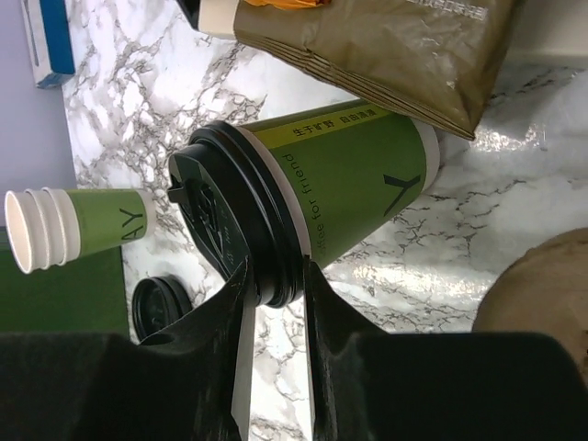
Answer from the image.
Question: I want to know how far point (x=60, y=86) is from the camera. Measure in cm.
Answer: 63.6

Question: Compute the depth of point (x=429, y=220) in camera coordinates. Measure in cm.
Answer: 21.9

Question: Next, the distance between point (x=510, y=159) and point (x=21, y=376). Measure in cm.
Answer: 20.9

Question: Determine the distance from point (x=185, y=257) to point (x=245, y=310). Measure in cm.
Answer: 34.0

